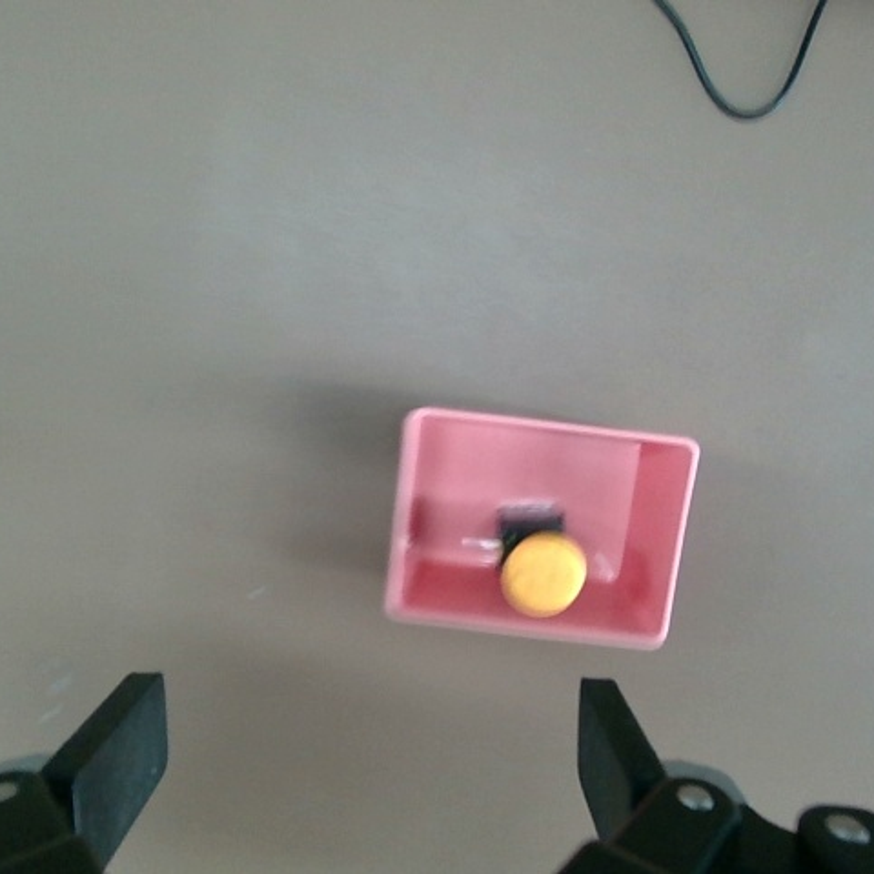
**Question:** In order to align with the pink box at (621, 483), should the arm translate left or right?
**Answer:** right

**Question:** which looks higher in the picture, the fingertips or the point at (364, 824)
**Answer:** the fingertips

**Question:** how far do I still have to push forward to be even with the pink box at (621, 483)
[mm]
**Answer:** about 258 millimetres

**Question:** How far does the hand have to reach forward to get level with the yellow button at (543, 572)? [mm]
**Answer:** about 173 millimetres

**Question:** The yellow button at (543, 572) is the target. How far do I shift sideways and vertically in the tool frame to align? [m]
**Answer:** right 0.069 metres, down 0.024 metres

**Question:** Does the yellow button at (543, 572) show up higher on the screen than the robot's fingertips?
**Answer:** yes

